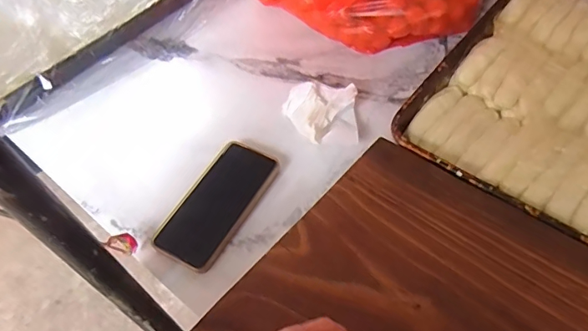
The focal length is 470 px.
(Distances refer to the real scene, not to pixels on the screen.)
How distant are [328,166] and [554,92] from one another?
292 millimetres

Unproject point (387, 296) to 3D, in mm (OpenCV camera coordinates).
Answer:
(87, 121, 422)

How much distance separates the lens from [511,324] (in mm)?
393

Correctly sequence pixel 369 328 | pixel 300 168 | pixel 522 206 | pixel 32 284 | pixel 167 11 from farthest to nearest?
pixel 32 284 → pixel 167 11 → pixel 300 168 → pixel 522 206 → pixel 369 328

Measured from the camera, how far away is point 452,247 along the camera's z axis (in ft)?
1.452

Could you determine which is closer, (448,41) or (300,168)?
(300,168)

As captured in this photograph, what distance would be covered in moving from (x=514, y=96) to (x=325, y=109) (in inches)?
9.37

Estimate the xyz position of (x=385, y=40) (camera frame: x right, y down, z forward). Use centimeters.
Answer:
(13.4, -18.1, 68.2)

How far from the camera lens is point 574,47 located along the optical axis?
604 millimetres

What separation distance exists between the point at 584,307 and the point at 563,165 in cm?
16.0

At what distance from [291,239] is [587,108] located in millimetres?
387

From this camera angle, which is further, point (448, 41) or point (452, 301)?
point (448, 41)

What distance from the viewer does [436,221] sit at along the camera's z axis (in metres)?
0.461

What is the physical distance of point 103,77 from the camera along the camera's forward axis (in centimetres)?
72.7

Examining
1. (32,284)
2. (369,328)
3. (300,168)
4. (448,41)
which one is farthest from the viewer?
(32,284)

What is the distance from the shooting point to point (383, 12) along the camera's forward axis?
2.140 feet

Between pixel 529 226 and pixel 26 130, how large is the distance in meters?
0.661

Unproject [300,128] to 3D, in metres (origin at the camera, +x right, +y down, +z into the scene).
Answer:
(0.009, -0.048, 0.610)

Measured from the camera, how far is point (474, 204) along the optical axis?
466mm

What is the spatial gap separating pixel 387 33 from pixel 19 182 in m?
0.501

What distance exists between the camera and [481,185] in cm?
48.2

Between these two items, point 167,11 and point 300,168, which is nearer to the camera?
point 300,168

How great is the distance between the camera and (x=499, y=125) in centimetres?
56.1
